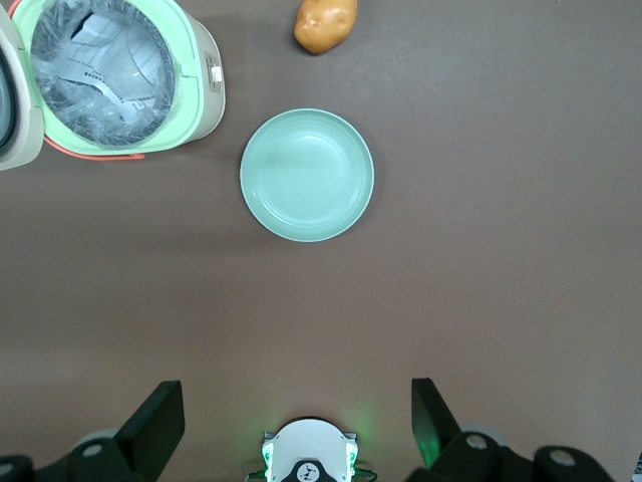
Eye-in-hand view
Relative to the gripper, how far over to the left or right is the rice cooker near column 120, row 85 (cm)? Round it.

20 left

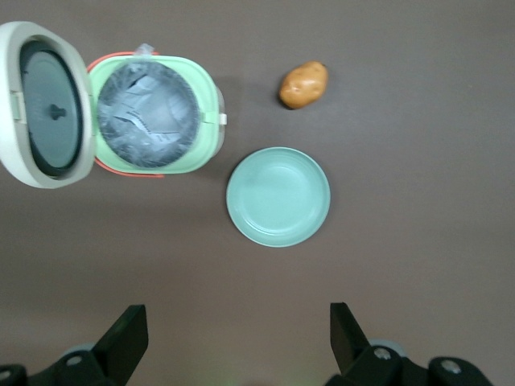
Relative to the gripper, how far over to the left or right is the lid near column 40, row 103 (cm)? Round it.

23 left

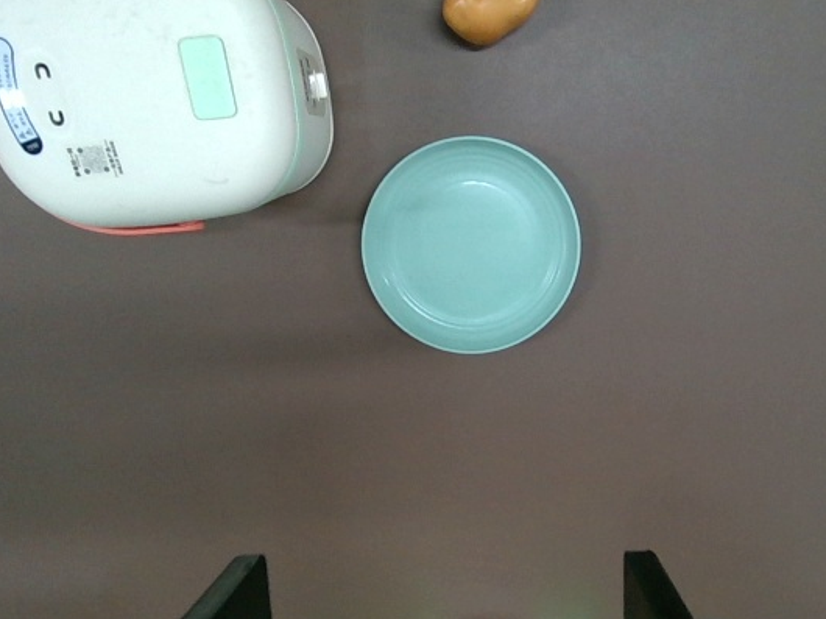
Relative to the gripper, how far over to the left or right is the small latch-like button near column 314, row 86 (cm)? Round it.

12 left

